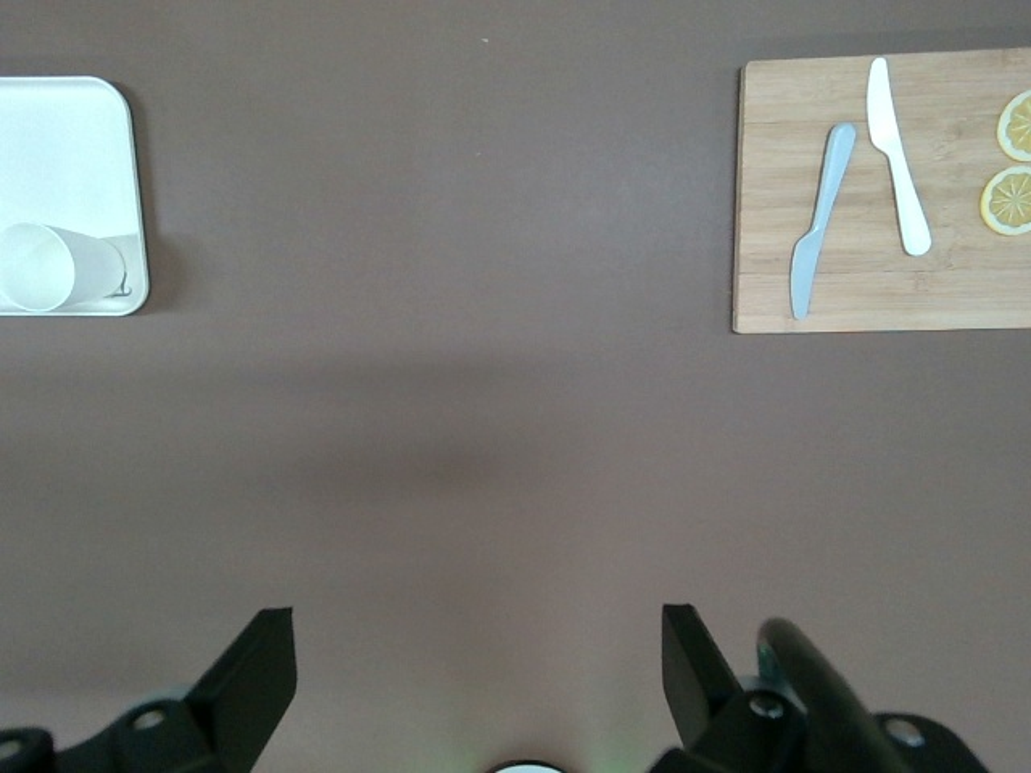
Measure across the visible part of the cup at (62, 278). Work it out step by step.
Actual size ~ 6.7 cm
Opposite edges: (62, 229), (62, 306)
Size in pixels = 306 - 229 = 77 px
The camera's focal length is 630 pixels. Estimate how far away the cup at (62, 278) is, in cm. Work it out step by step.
Depth = focal length * actual size / size in pixels = 630 * 6.7 / 77 = 54.8 cm
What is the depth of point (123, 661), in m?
0.698
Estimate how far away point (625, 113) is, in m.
0.563
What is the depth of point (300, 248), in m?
0.600
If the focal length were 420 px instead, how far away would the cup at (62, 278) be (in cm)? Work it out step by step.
Depth = focal length * actual size / size in pixels = 420 * 6.7 / 77 = 36.5 cm
